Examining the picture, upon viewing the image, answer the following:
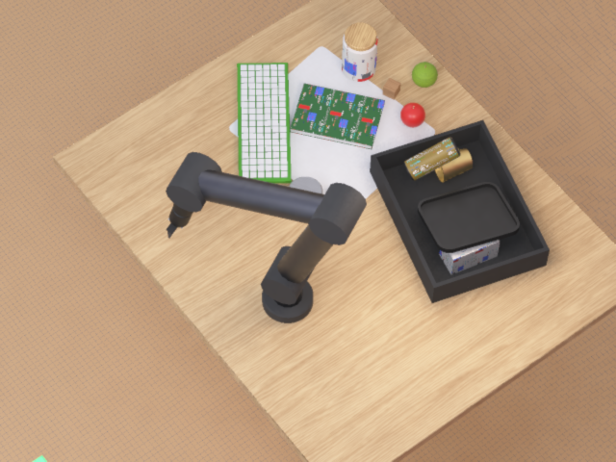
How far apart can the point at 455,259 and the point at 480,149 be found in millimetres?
376

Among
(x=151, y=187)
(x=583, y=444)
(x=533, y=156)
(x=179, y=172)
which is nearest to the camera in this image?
(x=179, y=172)

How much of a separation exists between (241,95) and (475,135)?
60.0cm

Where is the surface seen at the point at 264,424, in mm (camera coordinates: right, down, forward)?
(-116, 513, 5813)

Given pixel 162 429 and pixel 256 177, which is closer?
pixel 256 177

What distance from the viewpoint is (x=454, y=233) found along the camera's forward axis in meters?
5.261

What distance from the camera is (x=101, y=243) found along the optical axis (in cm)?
609.3

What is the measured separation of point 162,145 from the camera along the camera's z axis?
5480 millimetres

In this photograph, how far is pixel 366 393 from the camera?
5131 mm

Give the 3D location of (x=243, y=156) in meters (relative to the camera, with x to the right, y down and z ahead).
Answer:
(-0.161, -0.185, 5.447)

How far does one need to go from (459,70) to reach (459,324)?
1.376 meters

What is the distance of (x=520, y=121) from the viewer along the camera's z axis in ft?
20.757

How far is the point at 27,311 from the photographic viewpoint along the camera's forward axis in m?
5.979

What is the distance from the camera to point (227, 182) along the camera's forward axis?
193.66 inches

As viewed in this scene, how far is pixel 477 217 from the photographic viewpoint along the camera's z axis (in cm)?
529.6

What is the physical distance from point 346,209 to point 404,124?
77.5 cm

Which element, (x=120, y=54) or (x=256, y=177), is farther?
(x=120, y=54)
